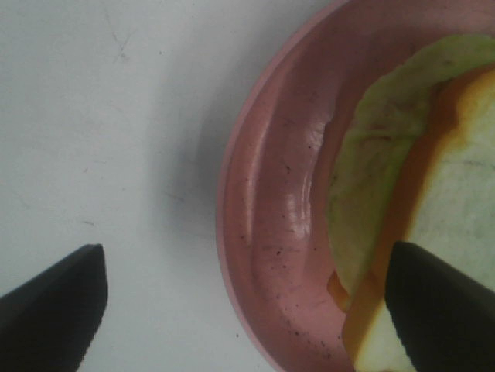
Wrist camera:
How far left/right must the TCP travel to sit in line with the sandwich seen at [465, 194]? A rough figure will do. Right 81 mm
How far away from the fingertips is the pink plate seen at [271, 232]? A rough figure will do. 74 mm
After going 68 mm forward, am I still short of the sandwich seen at [465, 194]? No
Teleop question: on the wrist feed, do I drive up or down to aim at the sandwich seen at [465, 194]? Up
